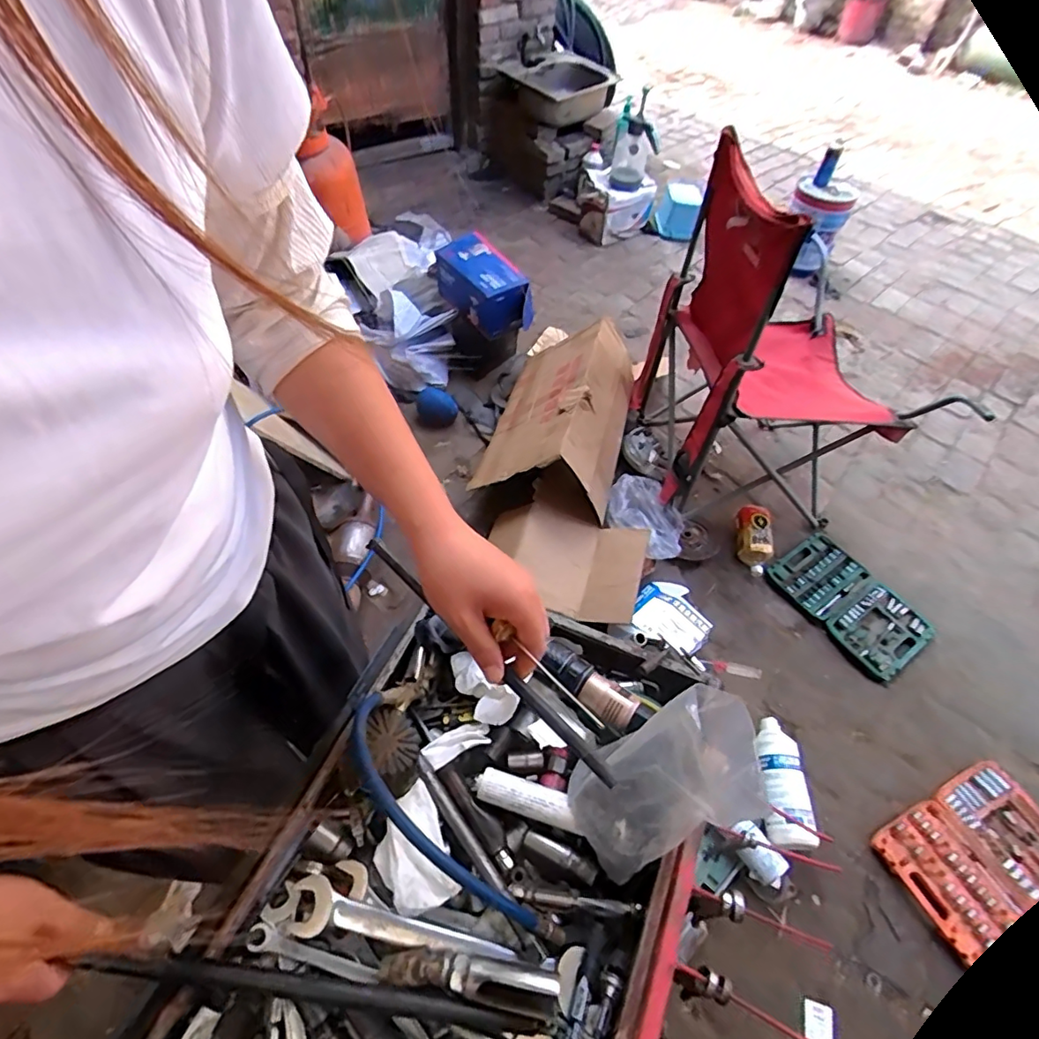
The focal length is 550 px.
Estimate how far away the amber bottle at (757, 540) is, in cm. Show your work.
Edge pixels: (755, 505), (755, 575)
True size: about 20.5 cm
Size in the image = 575 - 505 = 70 px
Depth = focal length * true size / size in the image = 550 * 20.5 / 70 = 161.1 cm
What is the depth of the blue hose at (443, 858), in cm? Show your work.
Edge pixels: (366, 695), (550, 939)
True size: about 26.4 cm
Size in the image = sqrt((550 - 366)^2 + (939 - 695)^2) = 306 px
Depth = focal length * true size / size in the image = 550 * 26.4 / 306 = 47.5 cm
